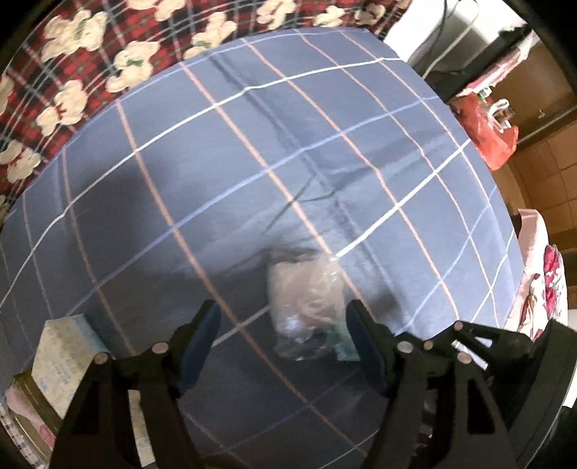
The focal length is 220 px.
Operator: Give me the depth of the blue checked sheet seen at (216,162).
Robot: Estimated at 6.8 inches.
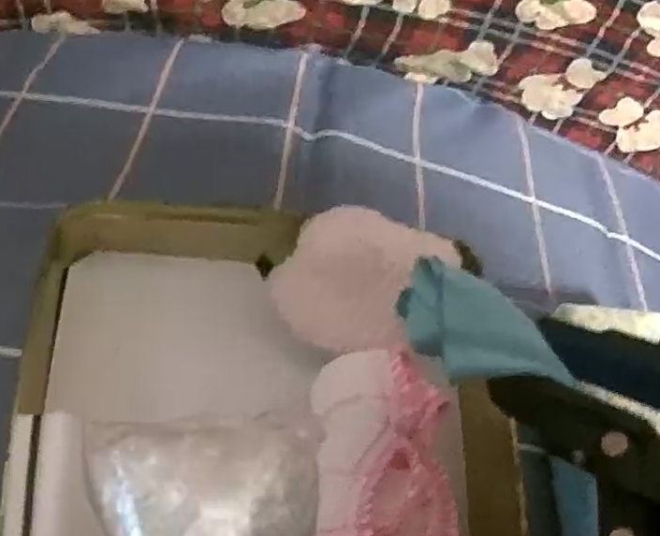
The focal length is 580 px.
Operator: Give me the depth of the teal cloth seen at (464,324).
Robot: Estimated at 6.3 inches.
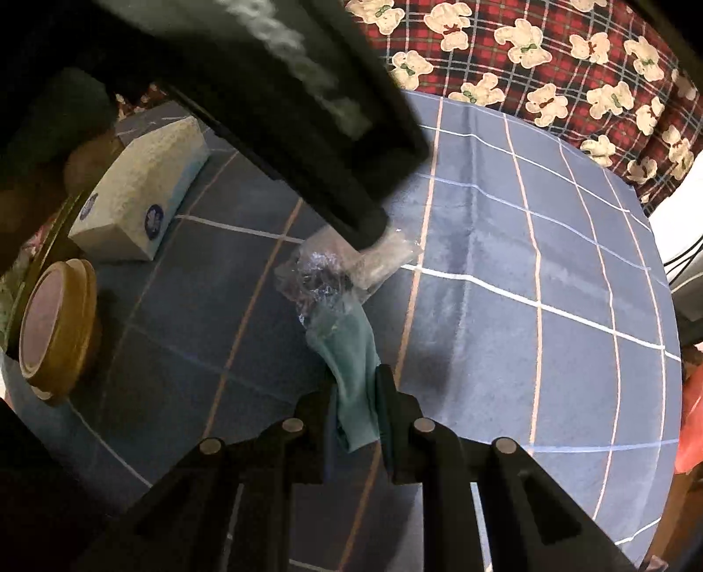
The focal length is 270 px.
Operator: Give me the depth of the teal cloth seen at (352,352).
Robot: Estimated at 4.5 inches.
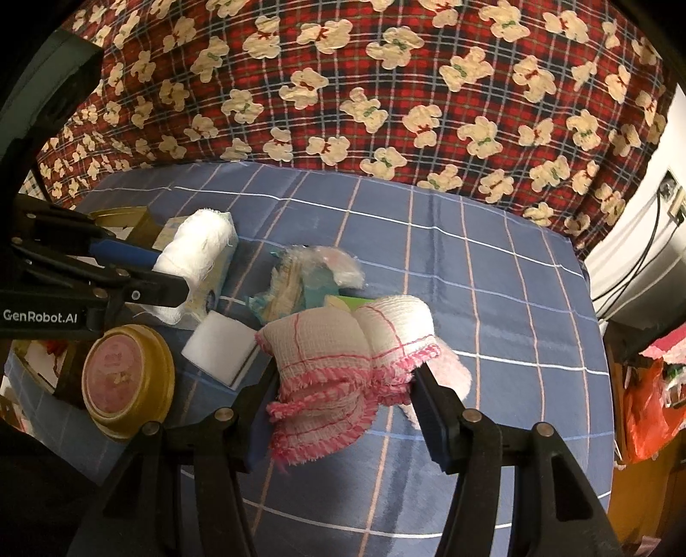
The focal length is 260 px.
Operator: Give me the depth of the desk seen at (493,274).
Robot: Estimated at 12.7 inches.
